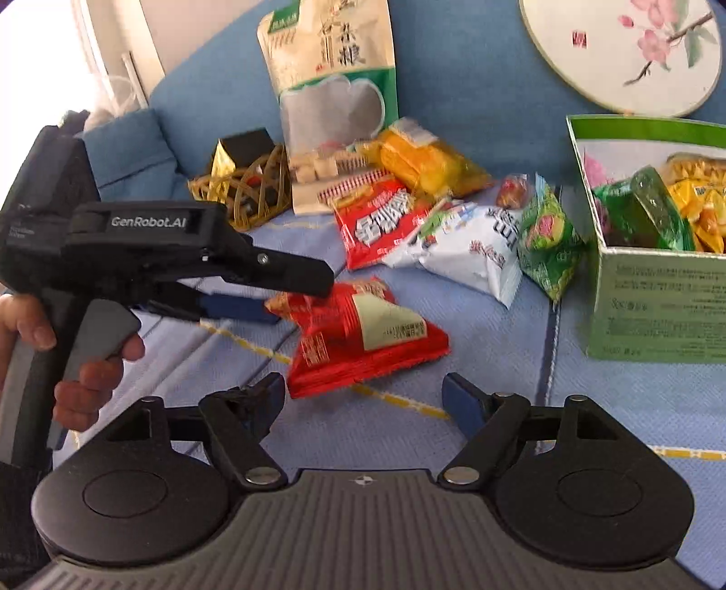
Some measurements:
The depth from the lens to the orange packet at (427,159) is 25.3 centimeters.
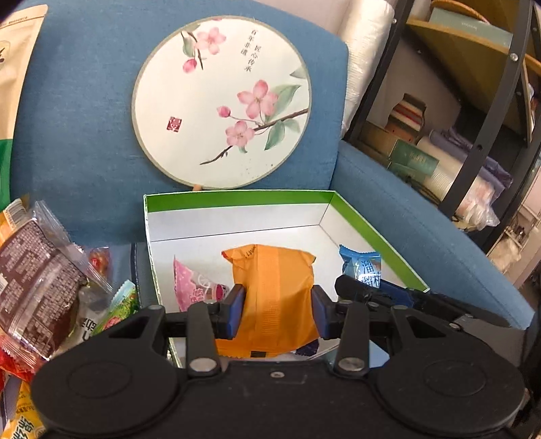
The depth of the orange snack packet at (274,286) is 14.0 centimeters.
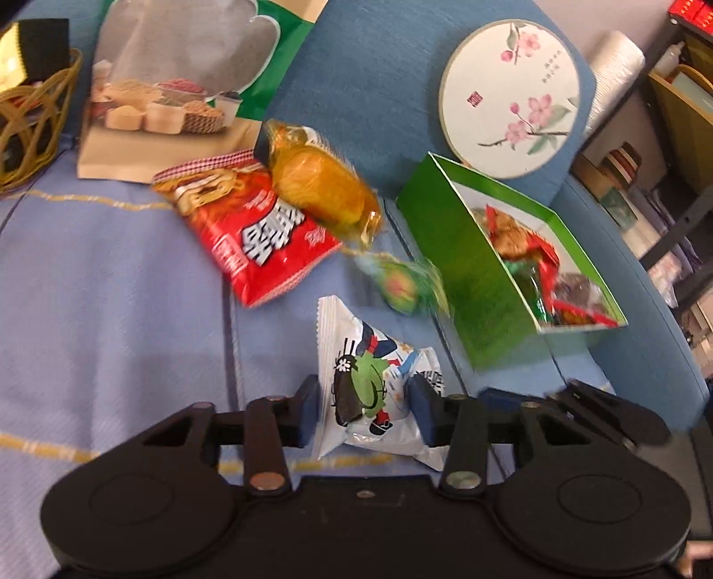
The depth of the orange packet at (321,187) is 20.2 centimeters.
